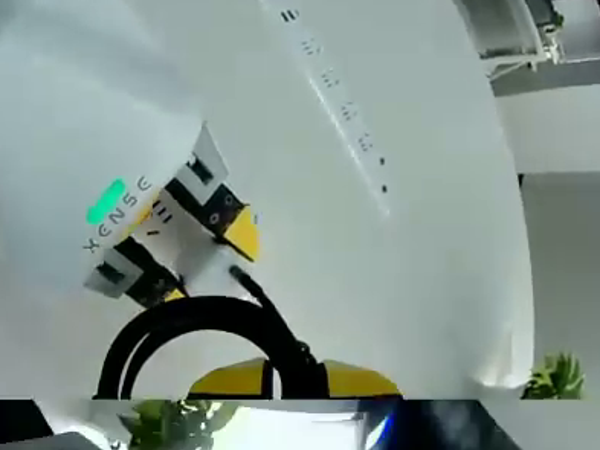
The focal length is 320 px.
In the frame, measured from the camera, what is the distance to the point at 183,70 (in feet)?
0.750

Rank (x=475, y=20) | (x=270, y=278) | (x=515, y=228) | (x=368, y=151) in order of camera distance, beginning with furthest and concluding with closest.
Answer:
(x=475, y=20) > (x=515, y=228) > (x=368, y=151) > (x=270, y=278)

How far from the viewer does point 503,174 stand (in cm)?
70.3

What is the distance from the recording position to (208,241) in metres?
0.236

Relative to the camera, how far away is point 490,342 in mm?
725

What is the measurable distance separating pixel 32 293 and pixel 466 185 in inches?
25.25

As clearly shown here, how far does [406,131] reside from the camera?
0.411m

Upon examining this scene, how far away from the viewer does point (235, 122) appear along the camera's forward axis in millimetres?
258

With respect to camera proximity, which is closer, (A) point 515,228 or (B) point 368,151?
(B) point 368,151

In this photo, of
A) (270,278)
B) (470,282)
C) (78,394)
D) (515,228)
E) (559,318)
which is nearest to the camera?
(78,394)

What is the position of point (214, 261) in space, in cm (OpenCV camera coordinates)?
(-6.6, 2.8, 24.3)

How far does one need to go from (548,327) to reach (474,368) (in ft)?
5.750

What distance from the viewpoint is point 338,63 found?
0.333 m

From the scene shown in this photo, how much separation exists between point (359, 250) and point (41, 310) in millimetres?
314

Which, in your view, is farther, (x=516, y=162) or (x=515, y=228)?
(x=516, y=162)

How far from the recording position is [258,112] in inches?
10.74

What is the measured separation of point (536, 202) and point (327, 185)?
299.5cm

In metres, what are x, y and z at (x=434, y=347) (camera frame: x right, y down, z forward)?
(0.232, 0.211, 0.496)

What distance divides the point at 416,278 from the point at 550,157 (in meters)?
2.322

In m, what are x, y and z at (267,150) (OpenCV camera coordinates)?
(-0.028, -0.066, 0.280)

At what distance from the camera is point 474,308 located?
60.7cm

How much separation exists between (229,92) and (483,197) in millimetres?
574

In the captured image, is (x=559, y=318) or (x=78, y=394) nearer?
(x=78, y=394)
